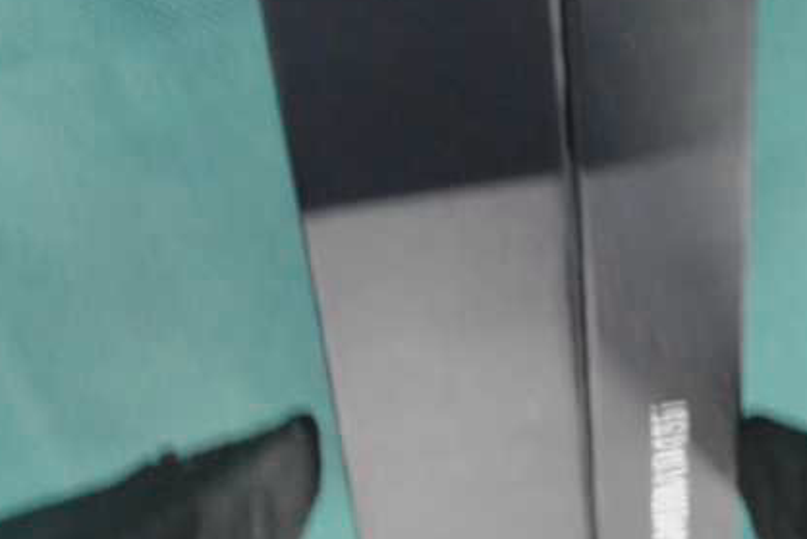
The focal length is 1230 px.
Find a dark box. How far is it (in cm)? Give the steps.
Pixel: (529, 383)
Opposite edges: (331, 378), (742, 378)
Size in the image = 742 − 331 = 411 px
Real size ≈ 5.2 cm
Depth = focal length × real size ÷ size in the image = 1230 × 5.2 ÷ 411 = 15.6 cm
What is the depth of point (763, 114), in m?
0.228
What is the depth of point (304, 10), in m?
0.124
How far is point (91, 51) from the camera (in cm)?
20.0
